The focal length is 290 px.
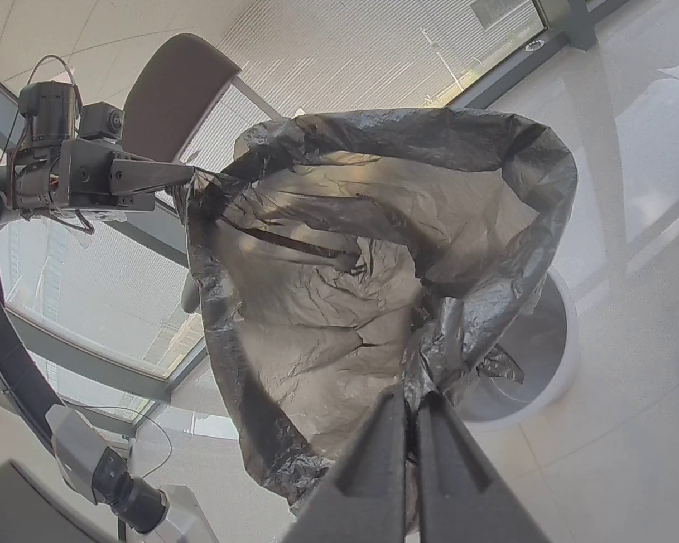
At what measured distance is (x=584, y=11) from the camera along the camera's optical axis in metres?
0.42

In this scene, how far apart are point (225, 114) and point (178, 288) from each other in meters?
0.83

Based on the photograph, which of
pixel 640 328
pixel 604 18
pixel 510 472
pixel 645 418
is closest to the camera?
pixel 645 418

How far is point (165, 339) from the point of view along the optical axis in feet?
5.12

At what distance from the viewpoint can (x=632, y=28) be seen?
1.237ft

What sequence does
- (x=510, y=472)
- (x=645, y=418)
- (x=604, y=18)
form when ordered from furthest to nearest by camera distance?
(x=604, y=18) > (x=510, y=472) > (x=645, y=418)

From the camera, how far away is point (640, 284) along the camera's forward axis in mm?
314

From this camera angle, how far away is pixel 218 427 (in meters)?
1.16

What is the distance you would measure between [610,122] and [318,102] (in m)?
0.83

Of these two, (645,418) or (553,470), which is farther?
(553,470)

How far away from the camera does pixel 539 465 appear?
35.4 cm

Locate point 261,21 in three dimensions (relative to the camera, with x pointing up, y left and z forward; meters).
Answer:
(0.676, 0.258, 0.632)

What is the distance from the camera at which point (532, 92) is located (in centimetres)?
62.8

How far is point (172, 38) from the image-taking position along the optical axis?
51.7 centimetres

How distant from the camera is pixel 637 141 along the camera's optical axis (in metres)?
0.35

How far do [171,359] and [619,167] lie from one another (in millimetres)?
2235

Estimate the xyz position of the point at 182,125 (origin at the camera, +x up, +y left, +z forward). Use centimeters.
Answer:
(34.4, 40.9, 63.9)

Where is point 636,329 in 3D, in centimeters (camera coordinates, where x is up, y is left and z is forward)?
(-11.3, -46.0, 30.3)

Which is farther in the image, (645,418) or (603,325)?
(603,325)

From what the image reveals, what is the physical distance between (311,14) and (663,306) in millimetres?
1053

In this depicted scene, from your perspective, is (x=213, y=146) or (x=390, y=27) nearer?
(x=390, y=27)

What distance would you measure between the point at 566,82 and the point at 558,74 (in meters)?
0.06

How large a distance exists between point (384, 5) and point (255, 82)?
44.3 cm
